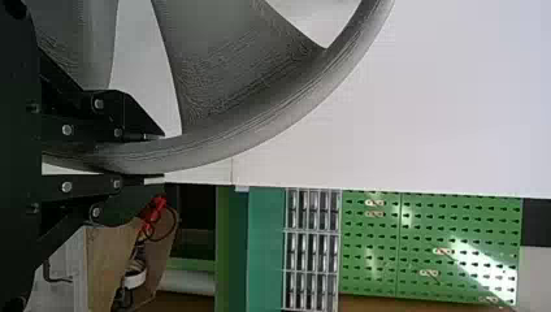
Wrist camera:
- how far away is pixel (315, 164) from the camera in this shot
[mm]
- Approximately 382 millimetres
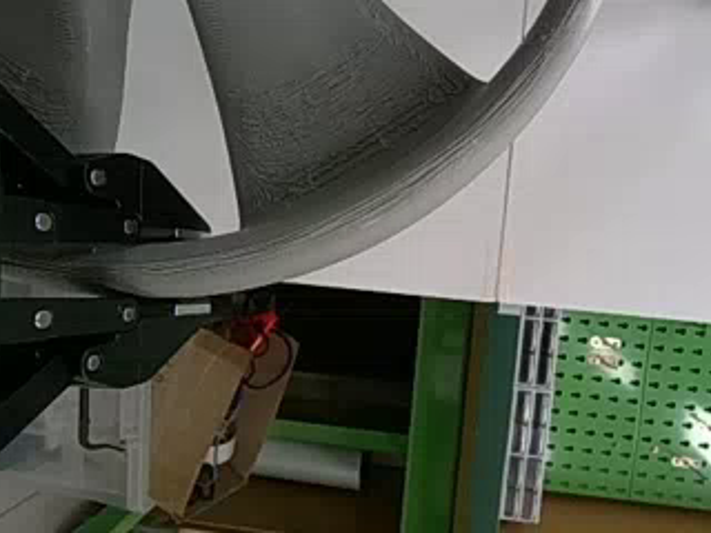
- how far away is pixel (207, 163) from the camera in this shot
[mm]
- Approximately 437 millimetres
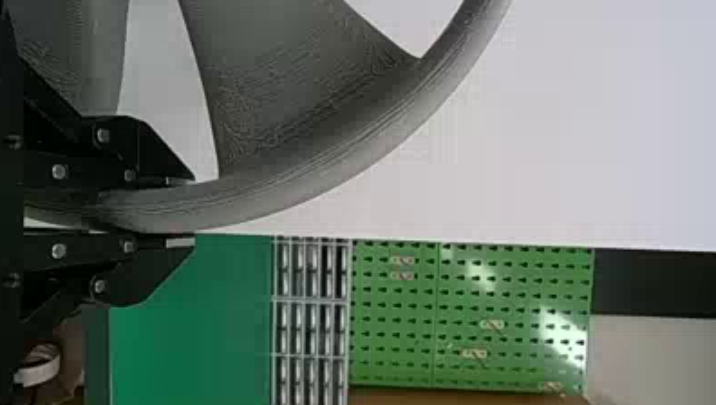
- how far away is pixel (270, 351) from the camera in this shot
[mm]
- Approximately 1096 millimetres
